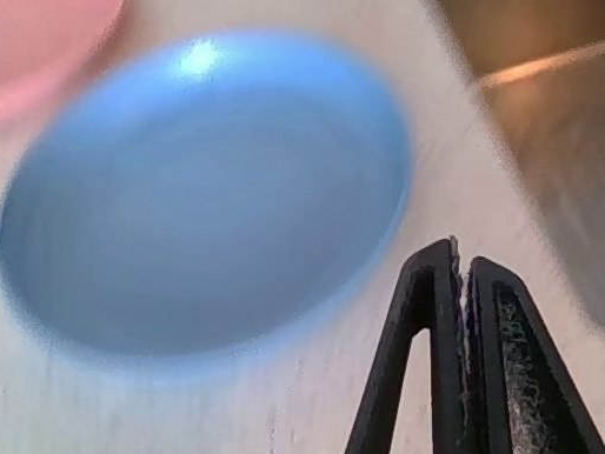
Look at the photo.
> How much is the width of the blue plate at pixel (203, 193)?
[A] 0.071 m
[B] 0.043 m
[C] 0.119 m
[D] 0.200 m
[D]
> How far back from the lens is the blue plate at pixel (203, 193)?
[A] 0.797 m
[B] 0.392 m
[B]
